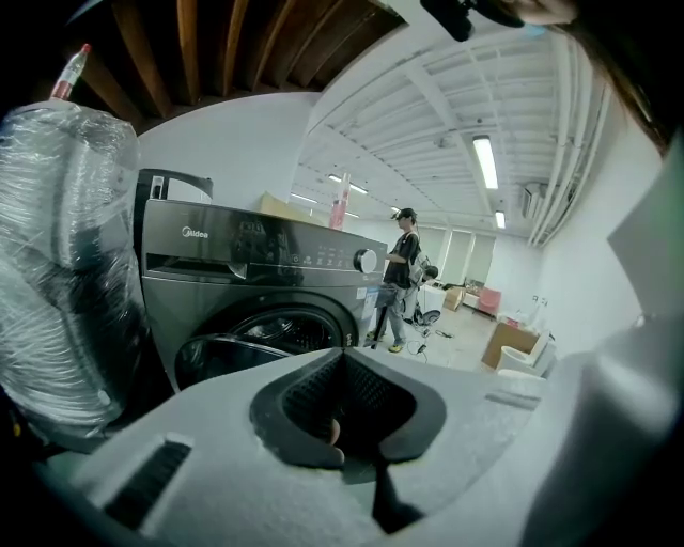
What's the depth of the surface at [461, 181] in this frame? No need to be exact. Use a full sentence.
=> The z-distance from the camera to the surface at [461, 181] is 2.6 m.
the surface at [357, 160] vs the surface at [229, 238], which is further away
Use a full sentence.
=> Checking the surface at [357, 160] against the surface at [229, 238], the farther from the camera turns out to be the surface at [357, 160].
Work out how far the surface at [251, 267] is from the surface at [355, 381]. No need to be exact. Use a full sentence.
=> The estimated distance from the surface at [355, 381] to the surface at [251, 267] is 0.3 m.
